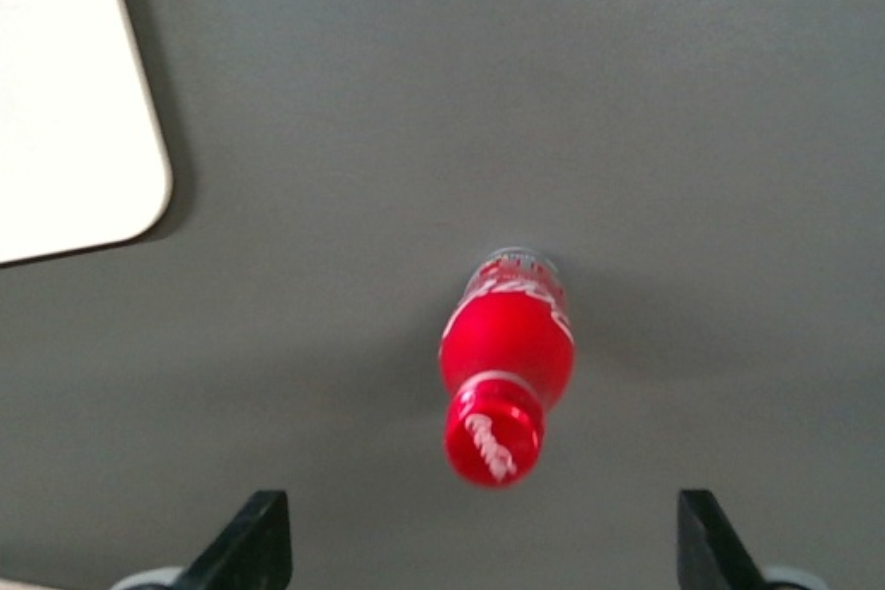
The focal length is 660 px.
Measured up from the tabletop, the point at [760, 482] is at 0.0 inches.
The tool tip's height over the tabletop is 7.6 inches.
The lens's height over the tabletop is 13.1 inches.
